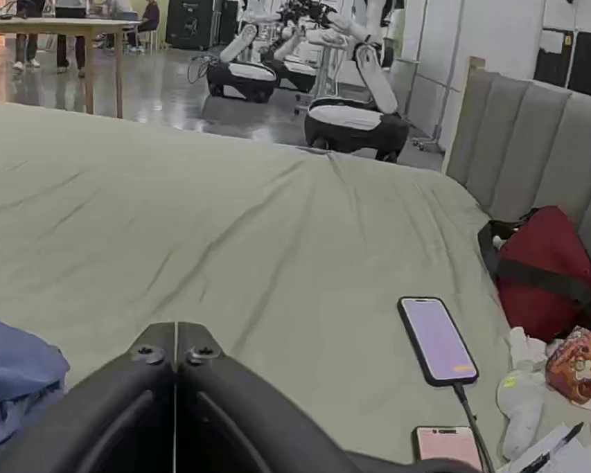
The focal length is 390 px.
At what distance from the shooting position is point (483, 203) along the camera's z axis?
96.6cm

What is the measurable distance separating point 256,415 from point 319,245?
0.616 m

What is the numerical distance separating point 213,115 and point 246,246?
279.1 cm

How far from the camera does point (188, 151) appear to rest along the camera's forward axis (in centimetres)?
98.2

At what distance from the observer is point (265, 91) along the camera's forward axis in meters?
3.766

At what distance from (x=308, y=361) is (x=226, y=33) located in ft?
25.963

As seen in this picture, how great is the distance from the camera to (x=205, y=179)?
84.3 centimetres

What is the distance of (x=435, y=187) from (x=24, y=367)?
1.041 m

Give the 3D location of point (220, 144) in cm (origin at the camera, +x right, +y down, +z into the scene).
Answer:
(-20.8, -26.0, 107.9)

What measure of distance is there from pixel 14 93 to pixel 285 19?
2803 millimetres

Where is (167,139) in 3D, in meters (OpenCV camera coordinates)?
(-0.356, -0.270, 1.036)

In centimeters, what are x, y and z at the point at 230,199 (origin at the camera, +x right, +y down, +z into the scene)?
(-13.0, -7.5, 78.3)

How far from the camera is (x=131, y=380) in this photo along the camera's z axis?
0.083m

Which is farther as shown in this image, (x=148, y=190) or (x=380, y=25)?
(x=380, y=25)

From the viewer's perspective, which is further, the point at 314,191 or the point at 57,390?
the point at 314,191

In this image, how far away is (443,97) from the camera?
3.246 m

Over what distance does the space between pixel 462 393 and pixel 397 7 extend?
247.0cm

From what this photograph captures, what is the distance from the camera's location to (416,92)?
3.825 meters

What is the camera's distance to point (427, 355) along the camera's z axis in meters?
0.496

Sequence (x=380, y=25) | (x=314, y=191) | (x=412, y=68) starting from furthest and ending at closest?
(x=412, y=68) > (x=380, y=25) > (x=314, y=191)

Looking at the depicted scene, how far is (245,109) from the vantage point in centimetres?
353.7

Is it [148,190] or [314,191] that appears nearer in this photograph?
[148,190]

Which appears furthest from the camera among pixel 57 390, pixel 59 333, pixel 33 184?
pixel 33 184
